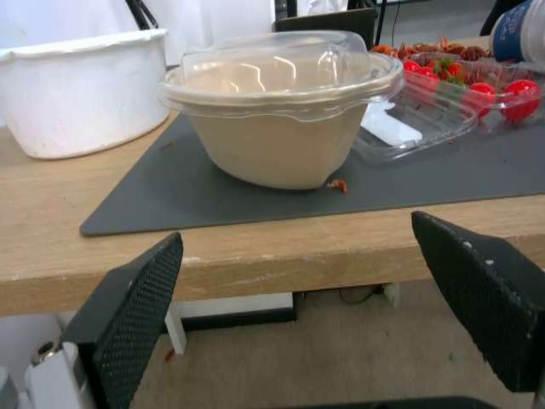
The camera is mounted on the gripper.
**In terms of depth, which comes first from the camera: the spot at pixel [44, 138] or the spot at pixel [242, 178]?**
spot at pixel [242, 178]

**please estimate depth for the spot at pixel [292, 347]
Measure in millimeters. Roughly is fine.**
1042

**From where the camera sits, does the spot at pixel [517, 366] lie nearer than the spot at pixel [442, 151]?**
yes

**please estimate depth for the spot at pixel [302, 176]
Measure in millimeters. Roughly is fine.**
205

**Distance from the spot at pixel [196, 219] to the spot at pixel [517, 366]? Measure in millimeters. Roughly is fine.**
189

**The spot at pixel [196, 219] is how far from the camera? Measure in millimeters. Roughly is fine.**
213

